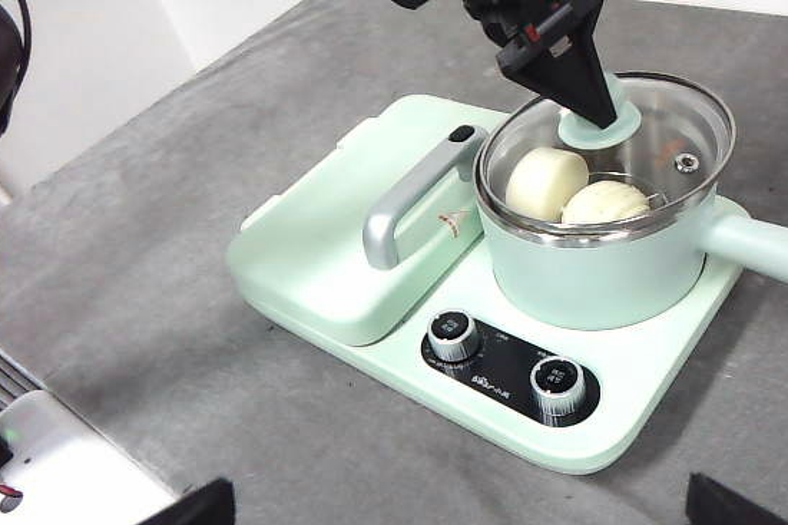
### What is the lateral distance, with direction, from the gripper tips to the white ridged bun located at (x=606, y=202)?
3.7 inches right

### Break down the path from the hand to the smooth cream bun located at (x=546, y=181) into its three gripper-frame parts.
2.3 inches right, 0.6 inches up, 13.6 inches forward

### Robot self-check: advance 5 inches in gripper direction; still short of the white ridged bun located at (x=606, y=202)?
yep

